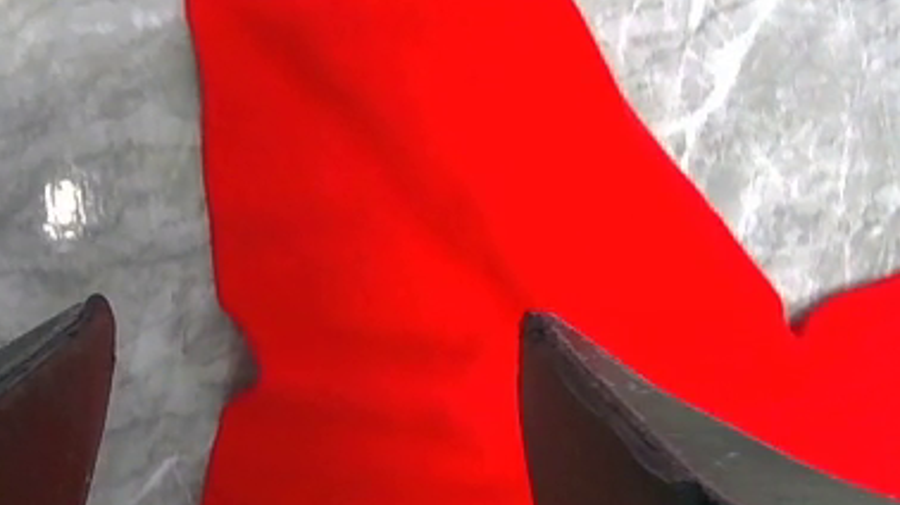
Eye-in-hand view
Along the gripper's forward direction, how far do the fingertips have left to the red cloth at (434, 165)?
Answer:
10 centimetres
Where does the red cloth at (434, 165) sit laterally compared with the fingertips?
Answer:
3 centimetres right
